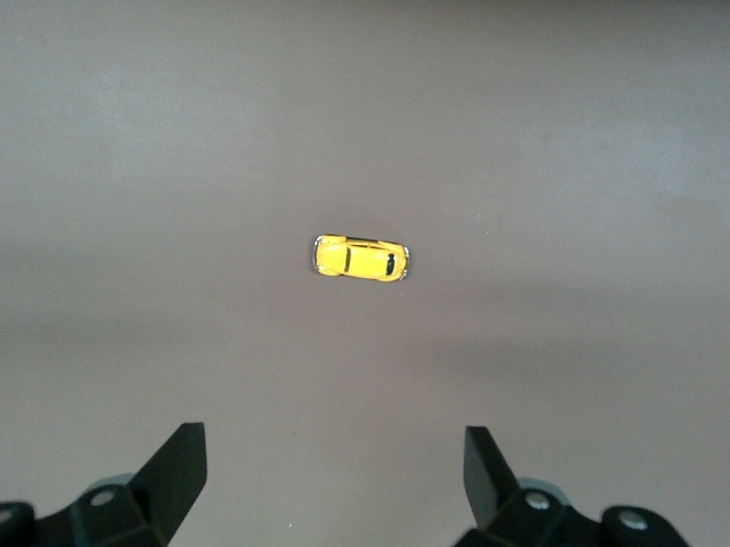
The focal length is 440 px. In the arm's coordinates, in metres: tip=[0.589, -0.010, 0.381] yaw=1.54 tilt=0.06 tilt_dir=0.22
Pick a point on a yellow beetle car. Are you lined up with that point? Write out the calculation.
Yellow beetle car: at (340, 255)
Going straight down, the gripper lands at: (350, 274)
Error right in the image ≈ -0.012 m
Error up in the image ≈ 0.022 m
Image right, in the arm's axes = (cos(yaw), sin(yaw)) = (cos(1.54), sin(1.54)) = (0.031, 1.000)
Image up, in the arm's axes = (-sin(yaw), cos(yaw)) = (-1.000, 0.031)
Move = error right × image right + error up × image up = -0.012 × (0.031, 1.000) + 0.022 × (-1.000, 0.031) = (-0.022, -0.011) m
New position = tip + move = (0.589, -0.010) + (-0.022, -0.011) = (0.567, -0.021) m
Distance to move = √((-0.022)² + (-0.011)²) = 0.025 m
Lined up (within 0.02 m)? 0.025 ≥ 0.02, so no
